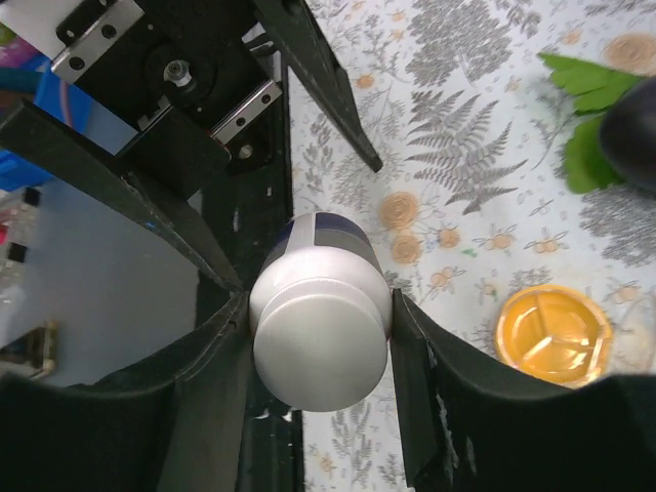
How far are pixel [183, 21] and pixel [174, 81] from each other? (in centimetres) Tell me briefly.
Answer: The distance from pixel [183, 21] to pixel [174, 81] is 3.4 centimetres.
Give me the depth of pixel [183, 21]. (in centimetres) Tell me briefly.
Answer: Relative to the camera, pixel [183, 21] sits at a depth of 17.9 centimetres.
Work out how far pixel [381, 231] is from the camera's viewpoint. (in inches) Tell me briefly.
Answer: Pixel [381, 231] sits 15.3 inches from the camera.
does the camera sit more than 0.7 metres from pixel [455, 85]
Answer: nope
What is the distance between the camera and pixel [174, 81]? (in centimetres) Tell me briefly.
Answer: Pixel [174, 81] lies at roughly 20.5 centimetres from the camera.
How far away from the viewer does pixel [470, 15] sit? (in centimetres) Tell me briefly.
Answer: Pixel [470, 15] lies at roughly 42.7 centimetres from the camera.
